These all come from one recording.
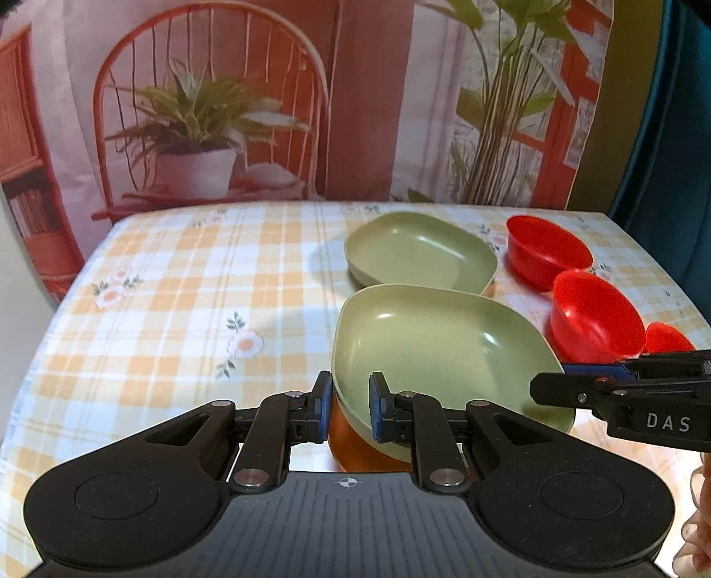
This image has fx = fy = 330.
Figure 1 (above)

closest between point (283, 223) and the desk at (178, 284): desk at (178, 284)
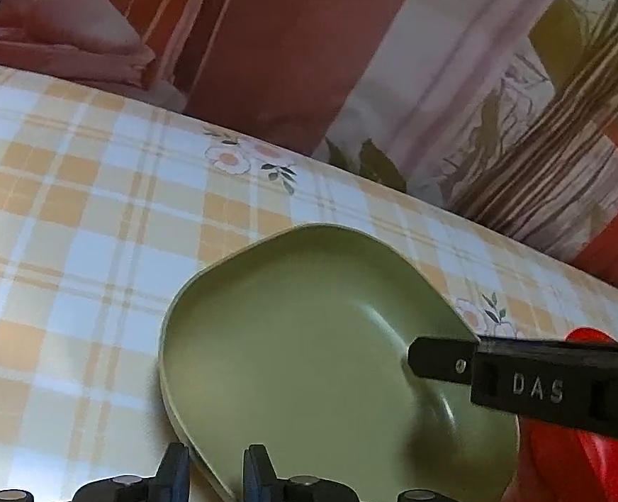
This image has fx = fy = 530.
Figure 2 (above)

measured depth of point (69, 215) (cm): 21
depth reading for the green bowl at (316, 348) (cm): 21
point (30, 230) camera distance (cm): 19
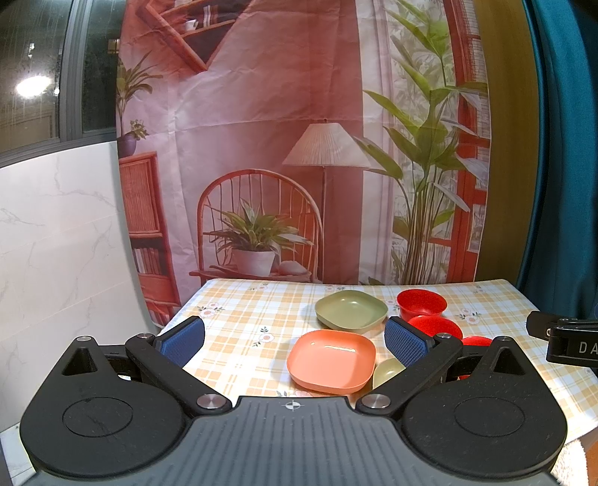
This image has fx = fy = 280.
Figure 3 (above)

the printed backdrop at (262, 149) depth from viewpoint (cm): 70
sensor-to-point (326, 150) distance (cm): 67
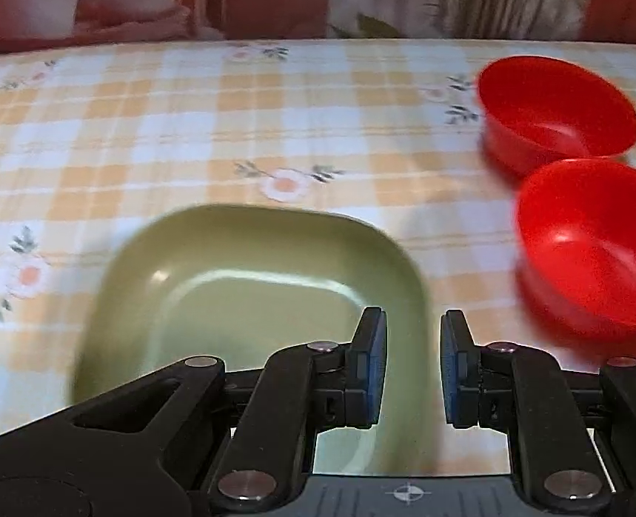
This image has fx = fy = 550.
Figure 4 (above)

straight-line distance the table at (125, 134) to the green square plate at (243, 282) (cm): 16
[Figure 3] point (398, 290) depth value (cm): 67
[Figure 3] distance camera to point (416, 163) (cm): 64
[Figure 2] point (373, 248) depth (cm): 23
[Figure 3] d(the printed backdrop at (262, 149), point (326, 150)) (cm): 17
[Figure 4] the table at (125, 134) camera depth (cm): 35
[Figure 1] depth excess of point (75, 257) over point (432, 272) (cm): 19
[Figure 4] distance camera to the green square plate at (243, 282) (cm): 25
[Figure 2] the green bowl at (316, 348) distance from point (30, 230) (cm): 13
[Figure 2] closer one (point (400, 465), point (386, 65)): point (400, 465)
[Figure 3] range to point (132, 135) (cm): 74
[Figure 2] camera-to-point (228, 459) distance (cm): 16
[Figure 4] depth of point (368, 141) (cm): 35
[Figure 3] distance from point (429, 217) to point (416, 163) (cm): 15
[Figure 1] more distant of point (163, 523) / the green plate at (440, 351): green plate at (440, 351)
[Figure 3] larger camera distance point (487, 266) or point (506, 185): point (487, 266)
